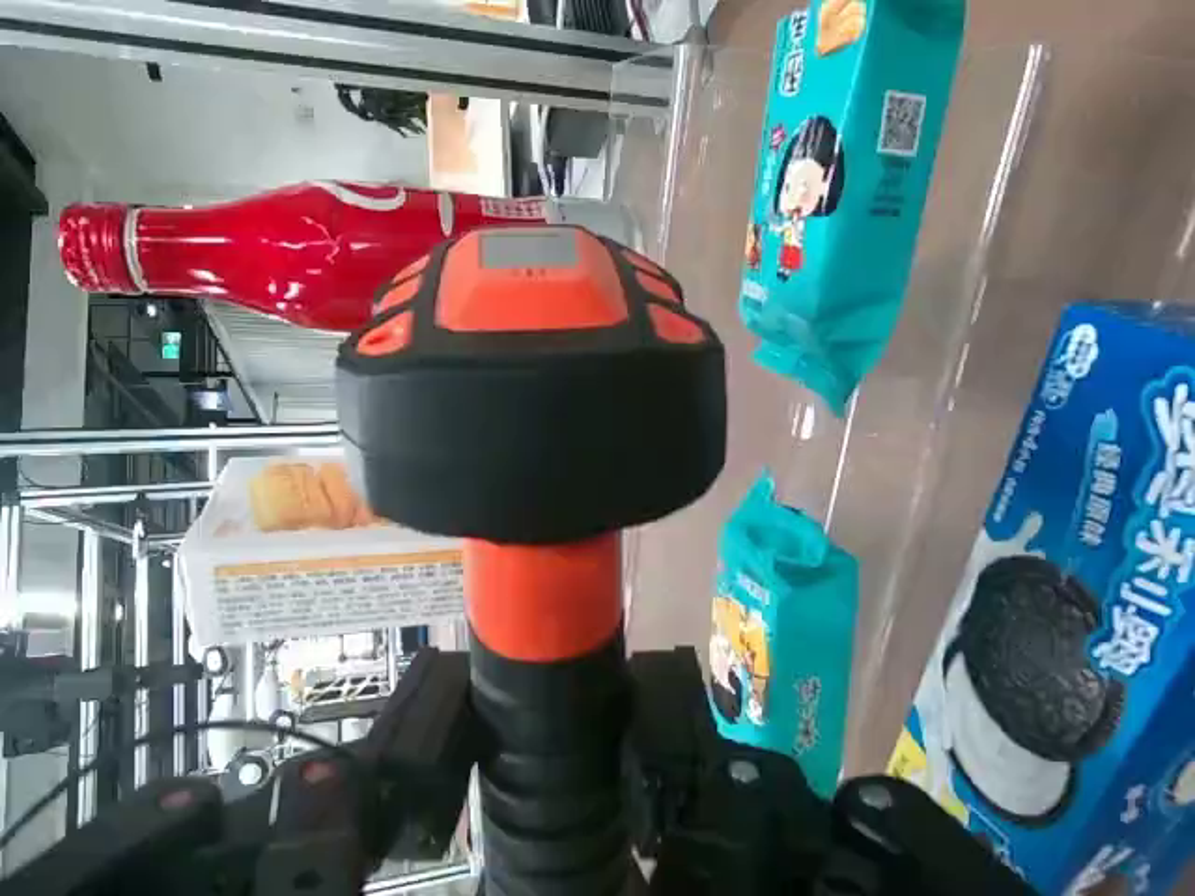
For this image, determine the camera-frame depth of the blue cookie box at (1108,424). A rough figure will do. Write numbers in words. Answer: One hundred sixty-six millimetres
